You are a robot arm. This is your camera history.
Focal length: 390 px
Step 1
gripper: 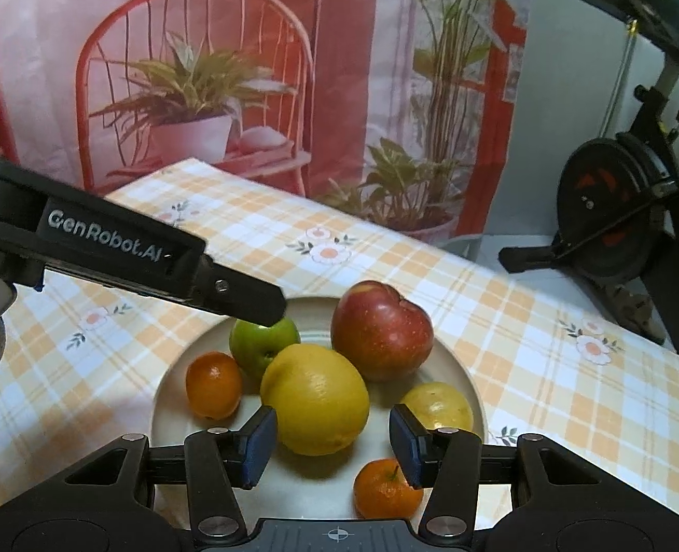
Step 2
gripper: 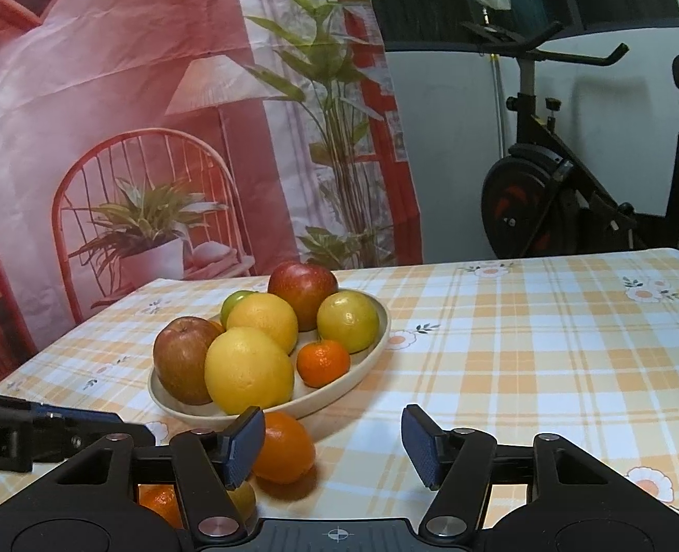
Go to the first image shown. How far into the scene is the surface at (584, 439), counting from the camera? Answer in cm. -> 21.6 centimeters
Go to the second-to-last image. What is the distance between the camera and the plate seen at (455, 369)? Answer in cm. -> 23.8 centimeters
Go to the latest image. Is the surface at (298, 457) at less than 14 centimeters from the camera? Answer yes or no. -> No
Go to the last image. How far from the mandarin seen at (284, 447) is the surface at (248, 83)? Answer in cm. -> 82.3 centimeters
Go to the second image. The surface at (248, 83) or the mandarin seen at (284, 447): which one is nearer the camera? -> The mandarin seen at (284, 447)
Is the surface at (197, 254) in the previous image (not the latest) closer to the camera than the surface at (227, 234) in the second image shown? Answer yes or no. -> Yes
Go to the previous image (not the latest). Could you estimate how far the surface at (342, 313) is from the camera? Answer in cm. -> 23.6 centimeters
